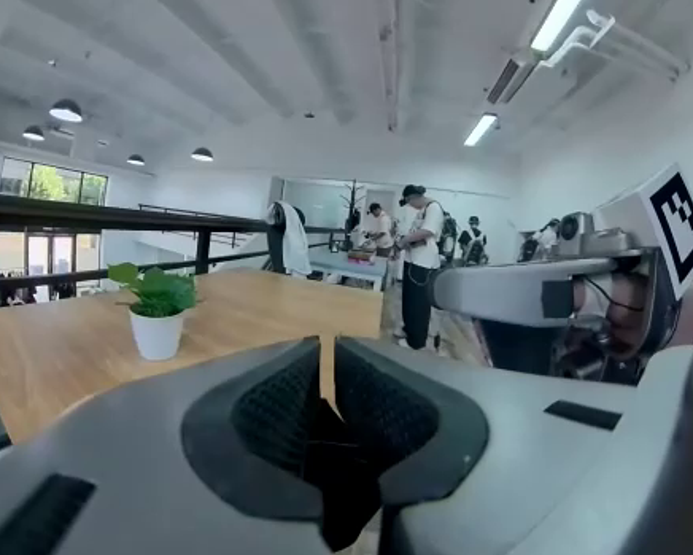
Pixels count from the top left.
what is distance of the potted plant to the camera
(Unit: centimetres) 37
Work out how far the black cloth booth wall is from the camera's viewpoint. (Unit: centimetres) can't see any black cloth booth wall
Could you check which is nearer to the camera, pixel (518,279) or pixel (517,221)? pixel (518,279)
